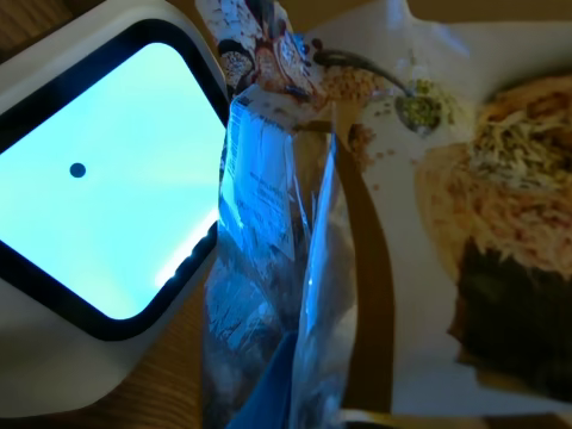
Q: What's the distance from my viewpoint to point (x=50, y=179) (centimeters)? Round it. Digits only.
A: 10
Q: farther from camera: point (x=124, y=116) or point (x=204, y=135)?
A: point (x=204, y=135)
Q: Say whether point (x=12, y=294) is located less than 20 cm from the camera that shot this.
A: yes
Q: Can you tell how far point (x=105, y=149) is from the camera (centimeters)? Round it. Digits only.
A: 11
